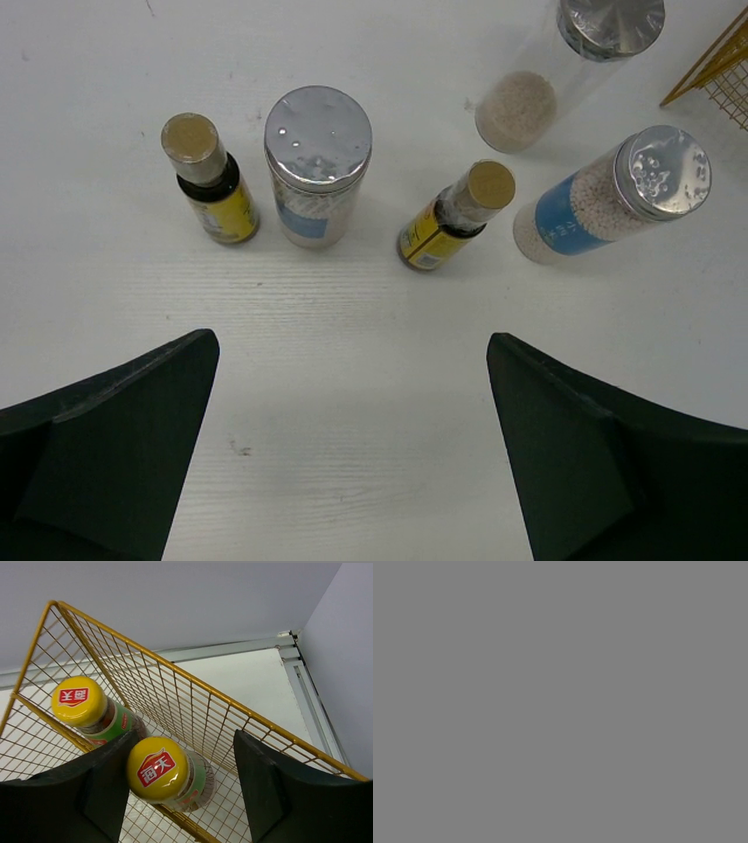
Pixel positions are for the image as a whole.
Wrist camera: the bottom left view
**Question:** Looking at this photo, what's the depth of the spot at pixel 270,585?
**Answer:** It's about 340 millimetres away.

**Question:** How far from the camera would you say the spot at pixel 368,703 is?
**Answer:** Looks like 312 millimetres.

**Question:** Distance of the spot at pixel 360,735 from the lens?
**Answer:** Roughly 334 millimetres from the viewpoint.

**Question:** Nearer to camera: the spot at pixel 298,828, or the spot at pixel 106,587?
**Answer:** It's the spot at pixel 298,828.

